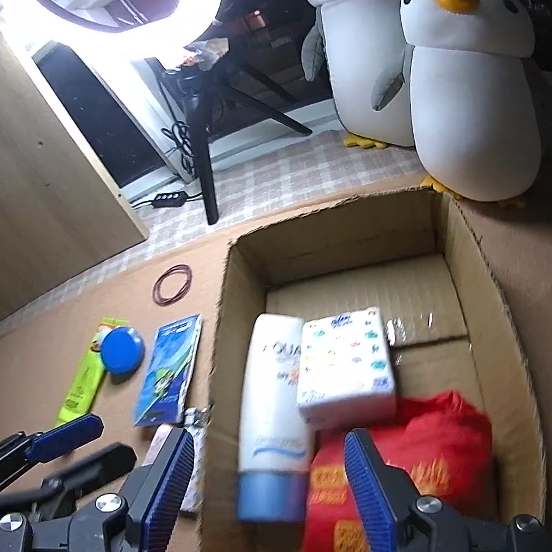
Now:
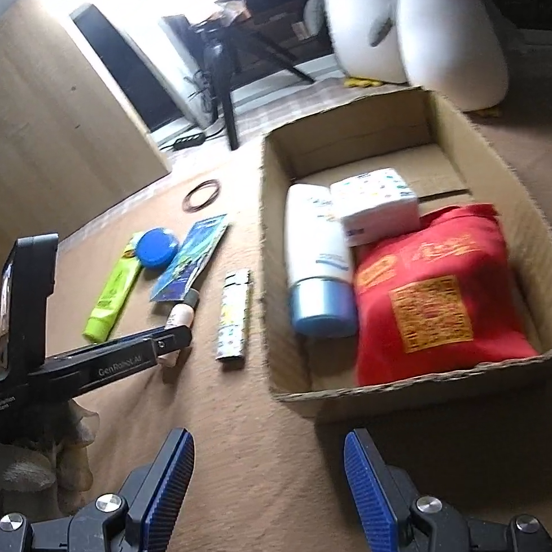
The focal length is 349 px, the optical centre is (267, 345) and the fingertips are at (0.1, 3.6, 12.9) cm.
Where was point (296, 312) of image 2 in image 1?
[240, 506]
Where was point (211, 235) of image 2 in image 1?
[186, 342]
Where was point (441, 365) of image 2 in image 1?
out of view
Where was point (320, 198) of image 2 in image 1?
[288, 343]
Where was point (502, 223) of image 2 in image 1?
[491, 411]
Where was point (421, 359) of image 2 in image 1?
out of view
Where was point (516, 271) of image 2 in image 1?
[496, 467]
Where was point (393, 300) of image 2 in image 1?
[334, 536]
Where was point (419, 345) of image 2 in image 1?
out of view
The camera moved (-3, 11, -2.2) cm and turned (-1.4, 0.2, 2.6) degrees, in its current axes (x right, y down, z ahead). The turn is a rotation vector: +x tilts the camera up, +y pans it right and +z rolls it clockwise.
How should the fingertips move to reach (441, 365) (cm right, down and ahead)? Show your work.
In image 1: out of view, so can't triangulate
Estimated depth ~ 15.7 cm
Right of the camera ~ 8.6 cm
Down from the camera ~ 1.0 cm
Offset = (right, down, depth) - fingertips = (8.6, 1.0, 15.7) - (0.1, 3.6, 12.9) = (8.5, -2.6, 2.8) cm
Would the fingertips close on that exact spot? no
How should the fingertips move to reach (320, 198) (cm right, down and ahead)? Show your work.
In image 1: (288, 343)
Lens distortion: too large to triangulate
Estimated depth ~ 26.0 cm
Right of the camera ~ 4.2 cm
Down from the camera ~ -11.9 cm
Offset = (right, down, depth) - fingertips = (4.2, -11.9, 26.0) - (0.1, 3.6, 12.9) = (4.1, -15.5, 13.1) cm
Would the fingertips close on that exact spot? no
